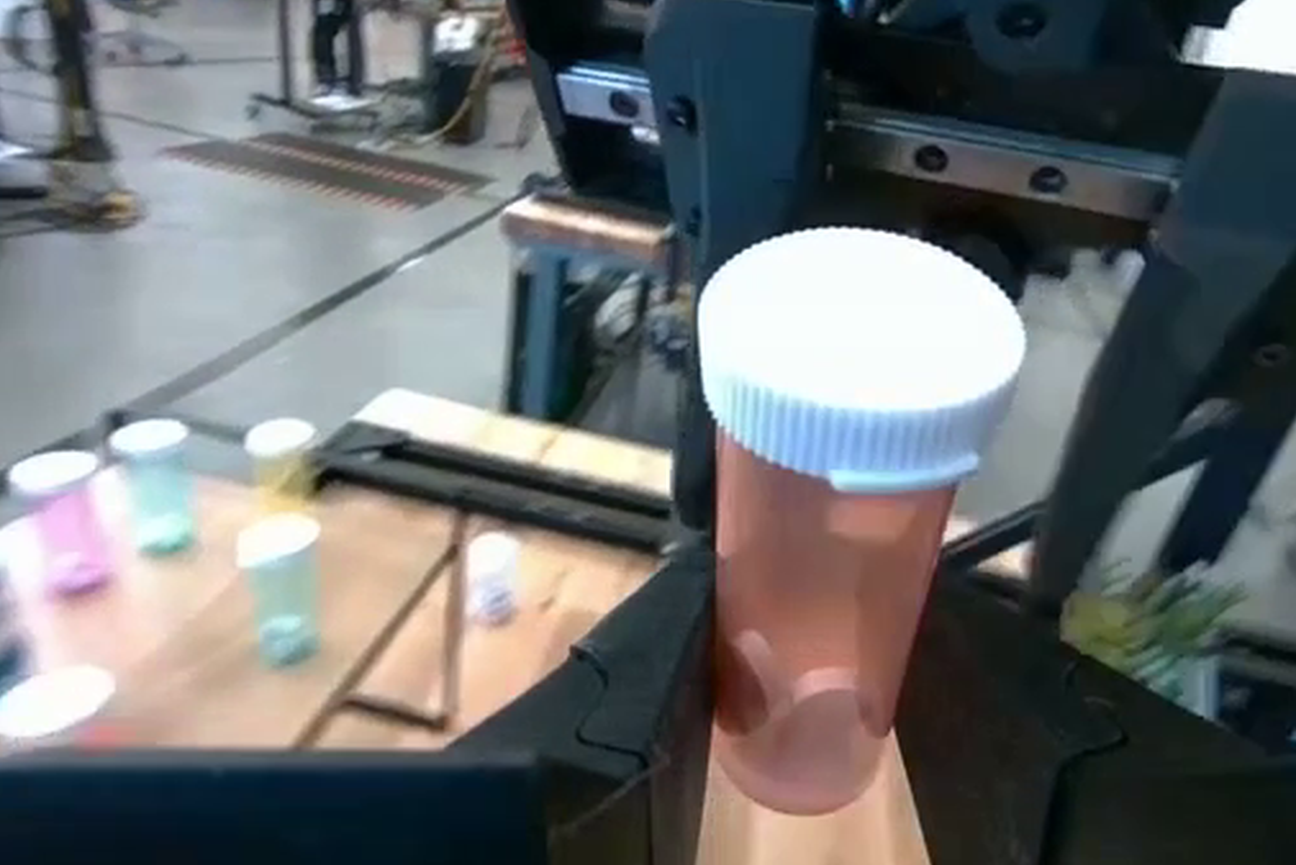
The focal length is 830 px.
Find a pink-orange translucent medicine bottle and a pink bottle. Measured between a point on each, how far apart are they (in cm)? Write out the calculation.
Pink-orange translucent medicine bottle: at (861, 334), depth ≈ 7.0 cm
Pink bottle: at (50, 478), depth ≈ 35.0 cm
Offset across the image ≈ 30.4 cm
Depth offset = 35.0 − 7.0 = 28.0 cm
Total distance = √(offset across the image² + depth offset²) = √(30.4² + 28.0²) = 41.3 cm
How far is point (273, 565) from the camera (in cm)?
33.7
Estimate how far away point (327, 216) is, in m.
3.888
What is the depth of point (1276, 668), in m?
0.715
